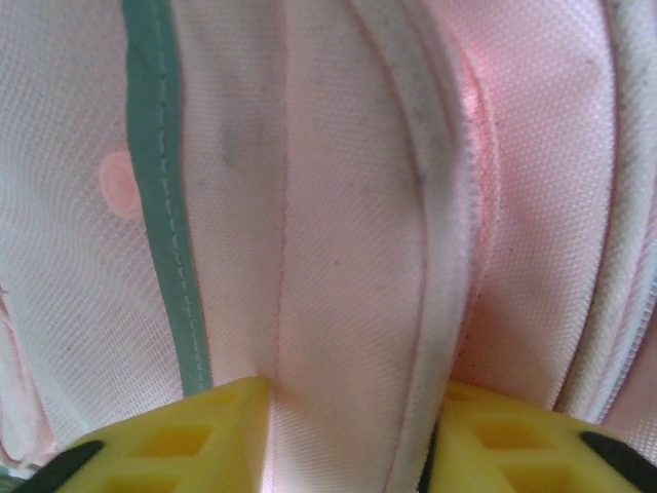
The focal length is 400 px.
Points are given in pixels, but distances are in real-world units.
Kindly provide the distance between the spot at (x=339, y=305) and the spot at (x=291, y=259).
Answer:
0.012 metres
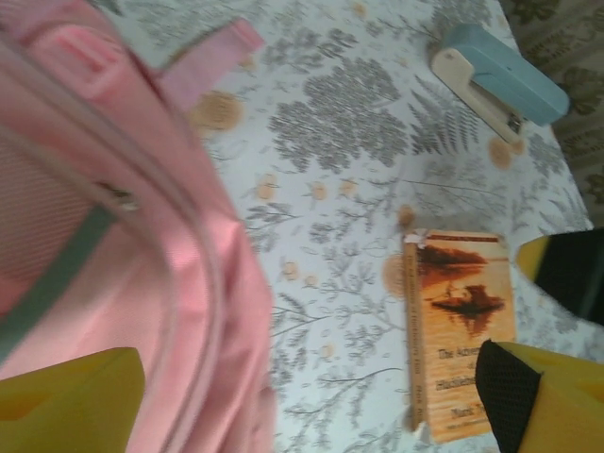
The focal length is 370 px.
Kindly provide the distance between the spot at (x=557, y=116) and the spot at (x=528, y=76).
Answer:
0.054 metres
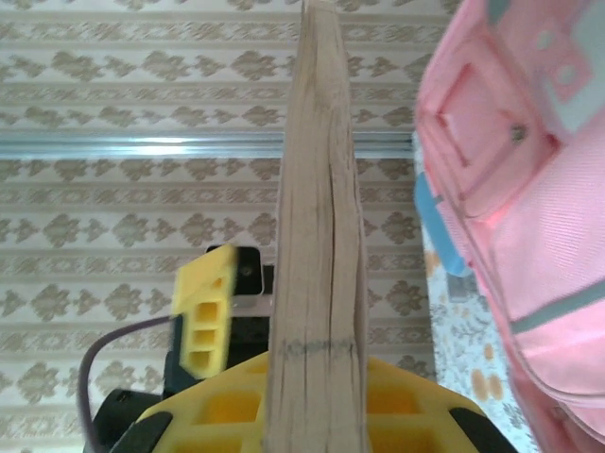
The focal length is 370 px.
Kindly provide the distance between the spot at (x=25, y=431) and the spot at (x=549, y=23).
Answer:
0.901 metres
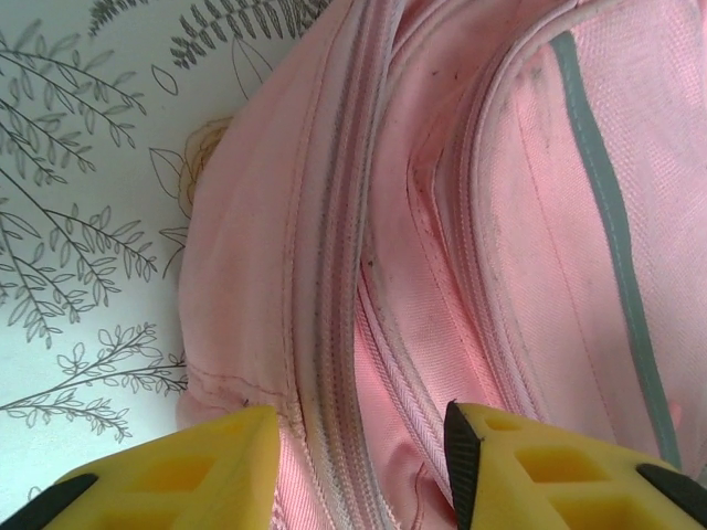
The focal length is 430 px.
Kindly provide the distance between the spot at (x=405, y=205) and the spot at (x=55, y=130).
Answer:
0.099 metres
